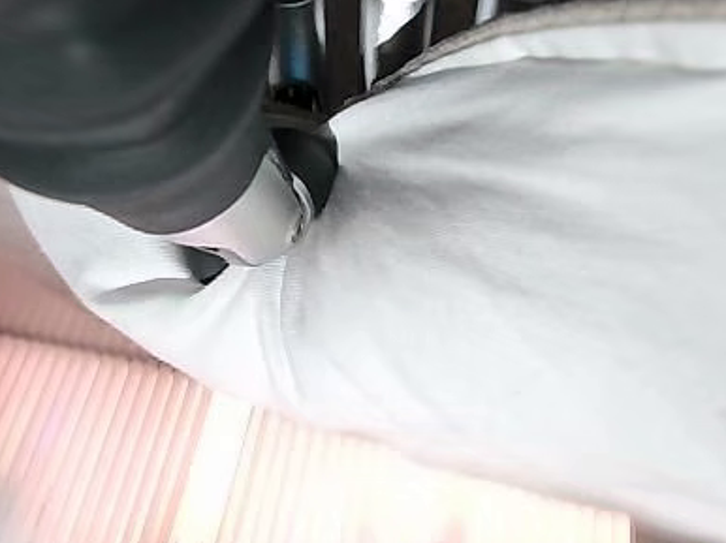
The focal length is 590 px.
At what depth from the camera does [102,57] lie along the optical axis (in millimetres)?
113

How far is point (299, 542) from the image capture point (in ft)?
5.76

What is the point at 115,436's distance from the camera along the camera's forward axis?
183.1 centimetres

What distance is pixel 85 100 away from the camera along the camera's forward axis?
11.8 centimetres

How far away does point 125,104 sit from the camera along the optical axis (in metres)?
0.12

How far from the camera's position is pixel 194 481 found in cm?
179.0

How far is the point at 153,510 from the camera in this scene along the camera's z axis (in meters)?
1.76

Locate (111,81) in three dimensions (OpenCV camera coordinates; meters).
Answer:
(-0.051, -0.038, 0.117)

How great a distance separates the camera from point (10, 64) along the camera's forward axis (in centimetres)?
11.0

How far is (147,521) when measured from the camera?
1.75 m
